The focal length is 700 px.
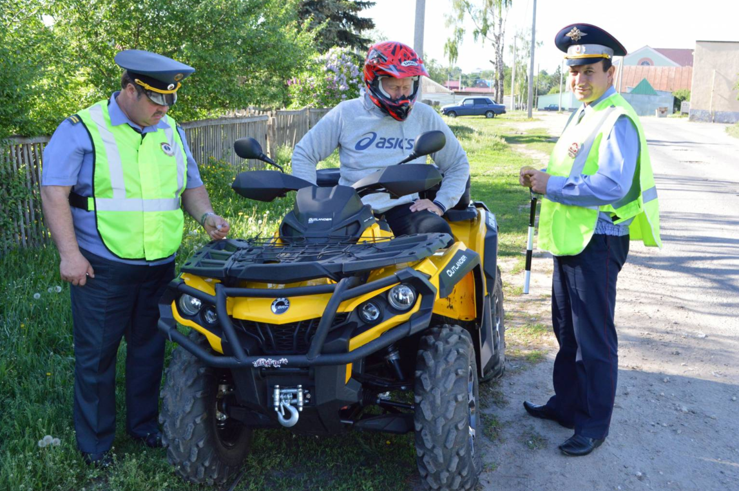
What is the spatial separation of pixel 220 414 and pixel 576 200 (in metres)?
2.14

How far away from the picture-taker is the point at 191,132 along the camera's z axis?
10668 millimetres

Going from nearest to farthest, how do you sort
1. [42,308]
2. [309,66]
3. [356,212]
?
[356,212] → [42,308] → [309,66]

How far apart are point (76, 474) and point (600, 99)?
346 centimetres

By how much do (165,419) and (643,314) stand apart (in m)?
4.57

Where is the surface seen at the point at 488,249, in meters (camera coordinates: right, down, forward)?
(0.71, 0.02, 4.20)

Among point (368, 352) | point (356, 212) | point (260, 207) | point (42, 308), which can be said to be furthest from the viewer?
point (260, 207)

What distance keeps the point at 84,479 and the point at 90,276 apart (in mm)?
1054

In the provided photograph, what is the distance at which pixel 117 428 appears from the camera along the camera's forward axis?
414 cm

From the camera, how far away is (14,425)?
3.97m

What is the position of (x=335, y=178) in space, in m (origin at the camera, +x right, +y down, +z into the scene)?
(-0.22, -0.44, 4.56)

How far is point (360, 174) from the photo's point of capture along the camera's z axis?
4244mm

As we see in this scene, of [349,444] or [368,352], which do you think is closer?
[368,352]

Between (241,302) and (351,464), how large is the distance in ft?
4.20

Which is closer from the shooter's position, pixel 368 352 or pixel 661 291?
pixel 368 352

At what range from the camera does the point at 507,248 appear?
349 inches

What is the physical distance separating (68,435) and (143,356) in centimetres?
58

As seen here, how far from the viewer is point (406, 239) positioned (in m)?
3.22

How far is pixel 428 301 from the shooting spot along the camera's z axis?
9.67 feet

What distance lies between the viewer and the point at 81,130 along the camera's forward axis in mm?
3572

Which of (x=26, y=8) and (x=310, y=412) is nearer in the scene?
(x=310, y=412)

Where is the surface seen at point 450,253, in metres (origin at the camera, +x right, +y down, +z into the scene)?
(0.38, 0.04, 3.29)

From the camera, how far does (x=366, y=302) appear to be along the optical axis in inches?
115
